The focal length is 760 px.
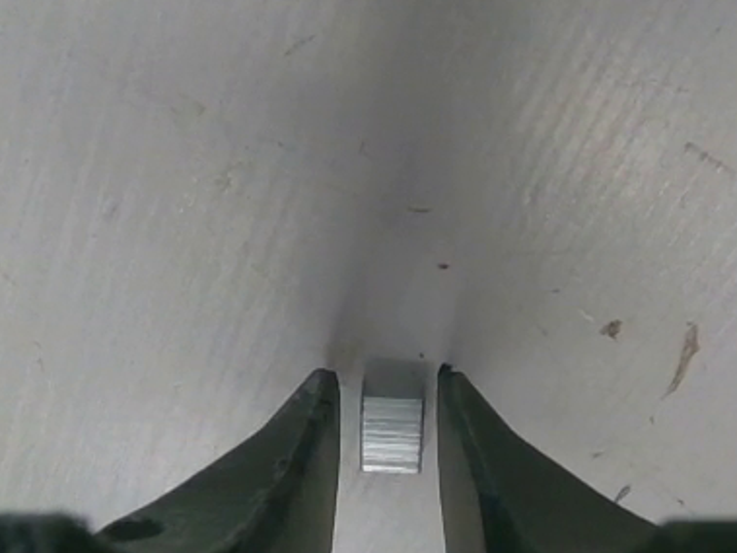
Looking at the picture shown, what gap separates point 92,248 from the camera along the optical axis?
0.146 meters

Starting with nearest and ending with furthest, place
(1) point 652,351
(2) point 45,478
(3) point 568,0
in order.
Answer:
(3) point 568,0, (1) point 652,351, (2) point 45,478

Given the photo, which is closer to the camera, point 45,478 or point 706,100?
point 706,100

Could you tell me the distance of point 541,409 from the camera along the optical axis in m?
0.153

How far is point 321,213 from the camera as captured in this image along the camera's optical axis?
14.1cm

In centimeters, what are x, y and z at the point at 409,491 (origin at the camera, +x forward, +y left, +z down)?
(16.3, -0.9, 4.7)

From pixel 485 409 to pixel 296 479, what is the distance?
39mm

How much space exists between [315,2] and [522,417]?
8.9 cm

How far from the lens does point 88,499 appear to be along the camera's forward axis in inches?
6.69

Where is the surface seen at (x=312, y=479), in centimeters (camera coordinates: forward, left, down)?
(9.8, 0.7, 2.6)

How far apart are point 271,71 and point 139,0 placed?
2.4 centimetres

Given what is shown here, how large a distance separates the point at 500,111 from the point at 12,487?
0.437 feet

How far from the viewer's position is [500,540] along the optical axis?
0.071 m

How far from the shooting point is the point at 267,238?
143 millimetres

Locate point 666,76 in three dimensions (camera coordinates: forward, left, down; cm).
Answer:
(12.7, -5.0, -3.4)

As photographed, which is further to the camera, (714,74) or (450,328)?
(450,328)

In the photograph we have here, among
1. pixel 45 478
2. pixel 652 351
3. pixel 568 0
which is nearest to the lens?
pixel 568 0

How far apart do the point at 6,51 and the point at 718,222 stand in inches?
5.11

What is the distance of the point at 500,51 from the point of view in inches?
5.01

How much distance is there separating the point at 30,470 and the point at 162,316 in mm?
51

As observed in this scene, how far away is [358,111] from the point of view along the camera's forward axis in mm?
133

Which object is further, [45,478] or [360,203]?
[45,478]

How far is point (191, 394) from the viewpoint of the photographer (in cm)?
15.7
